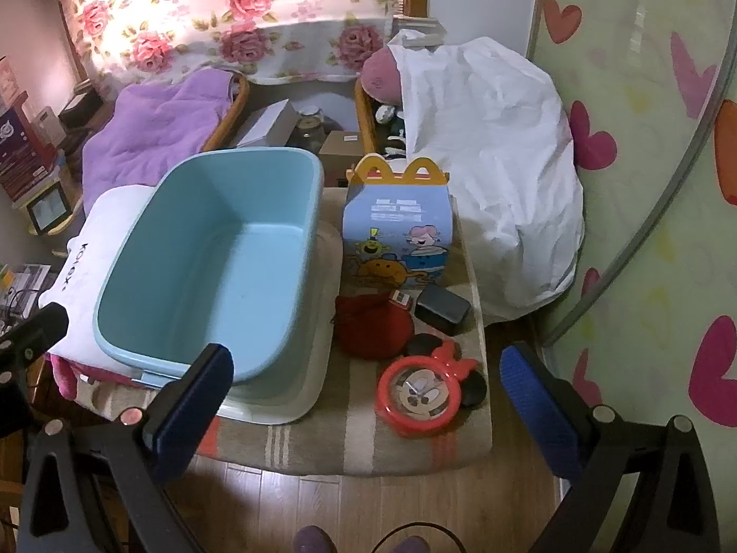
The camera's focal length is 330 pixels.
Quick one: the blue cartoon-printed meal box or the blue bin at x=213, y=262, which is farther out from the camera? Answer in a sentence.

I think the blue bin.

What's the blue cartoon-printed meal box's width? Answer in a sentence.

That'd be about 13.0 centimeters.

What distance is there between the blue bin at x=213, y=262 and the blue cartoon-printed meal box at x=396, y=224? Tell me briefly.

Estimated: 31.7 centimeters.

